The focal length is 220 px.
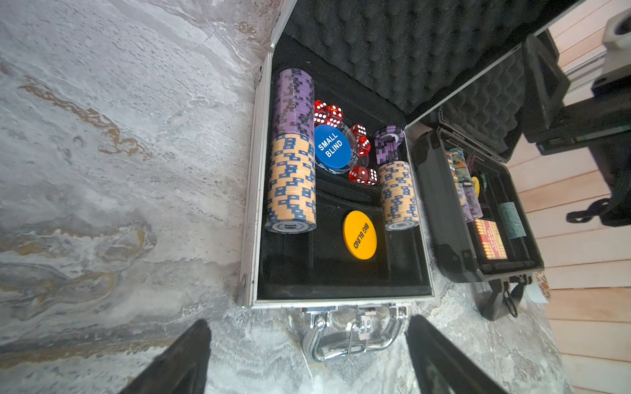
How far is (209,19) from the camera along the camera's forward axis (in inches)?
8.62

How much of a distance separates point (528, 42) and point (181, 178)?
295mm

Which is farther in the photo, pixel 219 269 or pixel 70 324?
pixel 219 269

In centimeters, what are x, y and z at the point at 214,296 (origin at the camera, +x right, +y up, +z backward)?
(-6.5, -6.1, -15.1)

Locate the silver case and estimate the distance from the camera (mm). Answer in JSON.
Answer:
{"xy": [256, 170], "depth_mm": 171}

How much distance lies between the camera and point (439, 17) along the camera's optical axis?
20.3cm

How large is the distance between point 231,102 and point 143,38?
0.08 m

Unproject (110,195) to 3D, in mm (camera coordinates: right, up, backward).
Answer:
(-123, 3, -136)

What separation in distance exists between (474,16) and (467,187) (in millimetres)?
224

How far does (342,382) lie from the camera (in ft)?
0.60

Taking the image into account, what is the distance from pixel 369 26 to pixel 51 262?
27.9 centimetres

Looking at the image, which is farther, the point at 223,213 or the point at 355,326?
the point at 355,326

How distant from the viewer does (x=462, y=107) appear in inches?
14.78

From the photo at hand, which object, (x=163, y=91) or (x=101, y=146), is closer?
(x=101, y=146)

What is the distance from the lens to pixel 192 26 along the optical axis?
20.6 centimetres

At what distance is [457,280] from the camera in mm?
291

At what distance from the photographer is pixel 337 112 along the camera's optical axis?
228 millimetres

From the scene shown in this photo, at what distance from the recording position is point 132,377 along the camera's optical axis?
11.8 centimetres
